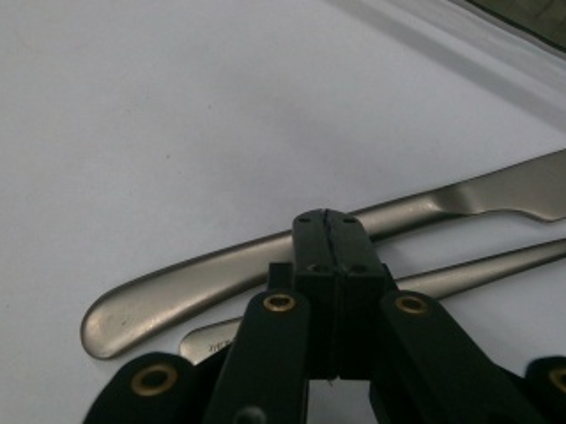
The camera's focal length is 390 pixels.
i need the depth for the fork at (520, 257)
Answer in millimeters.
roughly 111 mm
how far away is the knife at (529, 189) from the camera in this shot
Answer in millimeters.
roughly 118 mm
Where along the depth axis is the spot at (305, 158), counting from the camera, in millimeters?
roughly 126 mm
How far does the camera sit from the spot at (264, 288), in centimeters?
roughly 11.1 cm
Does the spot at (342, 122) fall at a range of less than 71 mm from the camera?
no
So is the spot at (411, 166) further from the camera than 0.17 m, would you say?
no
